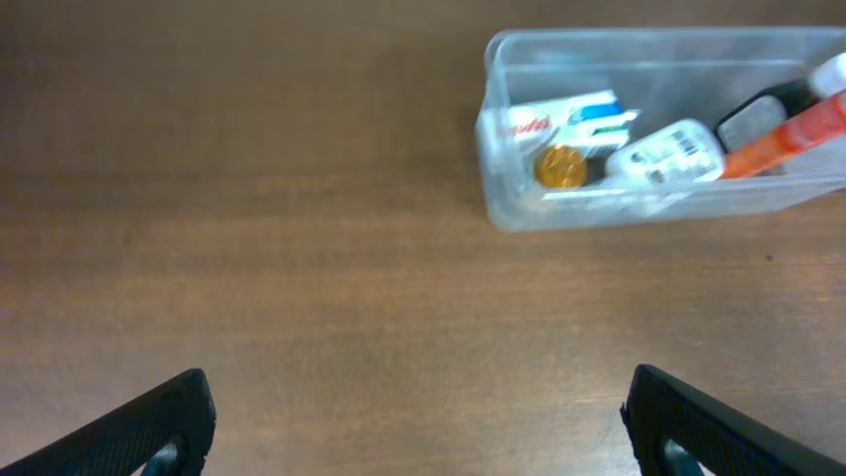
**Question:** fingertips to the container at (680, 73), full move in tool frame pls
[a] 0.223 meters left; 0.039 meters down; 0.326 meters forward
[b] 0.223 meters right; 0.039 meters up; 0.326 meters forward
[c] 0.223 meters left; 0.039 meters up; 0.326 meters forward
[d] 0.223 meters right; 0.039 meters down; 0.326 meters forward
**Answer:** [b]

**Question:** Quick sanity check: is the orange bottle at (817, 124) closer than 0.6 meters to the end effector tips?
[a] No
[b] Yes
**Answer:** [b]

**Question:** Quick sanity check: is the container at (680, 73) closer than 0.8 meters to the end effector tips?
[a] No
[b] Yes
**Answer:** [b]

